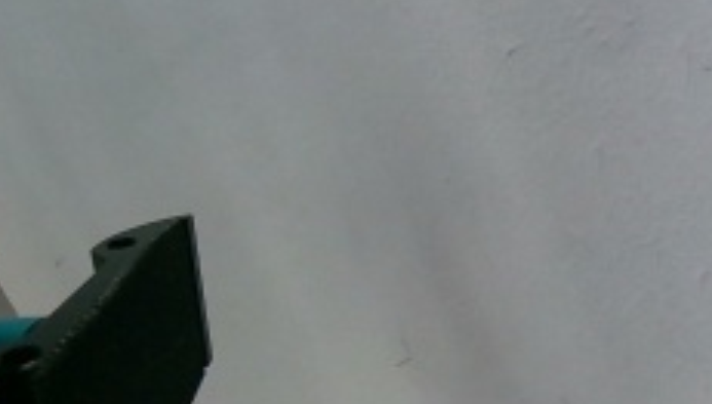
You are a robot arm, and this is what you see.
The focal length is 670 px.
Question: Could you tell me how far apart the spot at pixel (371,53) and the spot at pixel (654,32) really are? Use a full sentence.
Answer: Measured in 3D, the distance from the spot at pixel (371,53) to the spot at pixel (654,32) is 8.3 centimetres.

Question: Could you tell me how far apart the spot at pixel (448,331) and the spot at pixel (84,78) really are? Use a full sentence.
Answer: Measured in 3D, the distance from the spot at pixel (448,331) to the spot at pixel (84,78) is 13.0 centimetres.

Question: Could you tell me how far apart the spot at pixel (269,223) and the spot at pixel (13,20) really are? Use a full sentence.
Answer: Measured in 3D, the distance from the spot at pixel (269,223) to the spot at pixel (13,20) is 9.2 centimetres.

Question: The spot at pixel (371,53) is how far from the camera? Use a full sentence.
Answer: The range from the camera to the spot at pixel (371,53) is 19.8 centimetres.

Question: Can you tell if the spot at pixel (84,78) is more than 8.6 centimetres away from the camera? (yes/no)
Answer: yes

